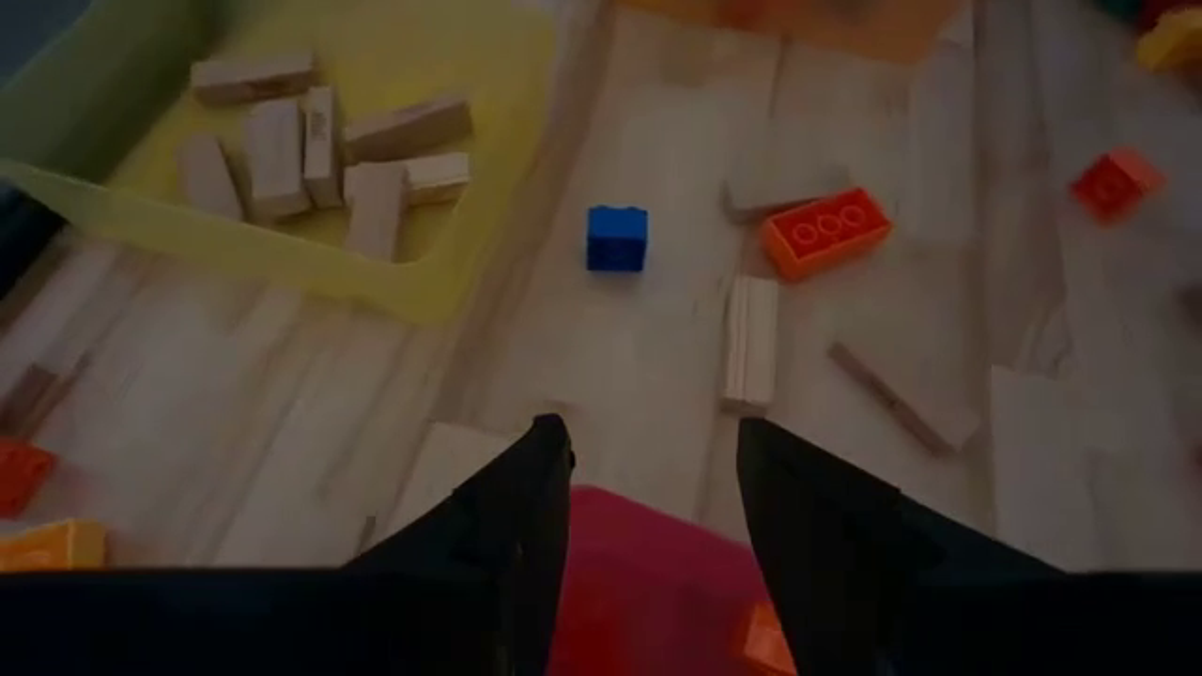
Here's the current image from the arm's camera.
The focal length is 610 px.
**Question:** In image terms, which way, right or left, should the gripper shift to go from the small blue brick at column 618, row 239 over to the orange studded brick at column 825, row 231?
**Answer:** right

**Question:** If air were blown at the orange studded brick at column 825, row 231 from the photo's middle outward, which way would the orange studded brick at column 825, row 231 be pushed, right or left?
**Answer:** right

